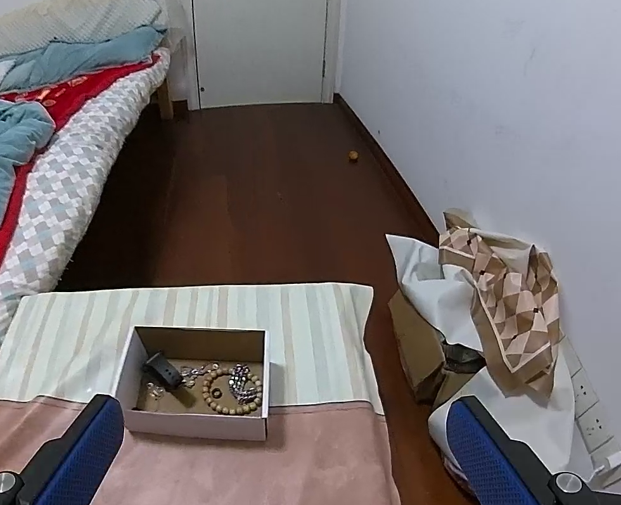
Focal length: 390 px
What is the depth separation between the point at 452,137 and the point at 395,140, the farther of the two? A rough figure will do. 0.48 m
What is the depth separation between the point at 12,485 and the point at 113,315, the farther of the two? A rough figure will do. 0.50 m
What is the depth separation between the point at 390,479 and the point at 80,146, the farther of the two? A rough figure will do. 0.52 m
How far into the scene is the point at 19,377, counting from the camera? A rough figure will do. 0.45 m
Estimate the real-world distance between the point at 19,377 and the point at 113,315. A rough figure will do. 0.19 m
Estimate how far the point at 395,140 lies from the point at 12,485 in the physical scene. A rough figure will do. 1.77 m
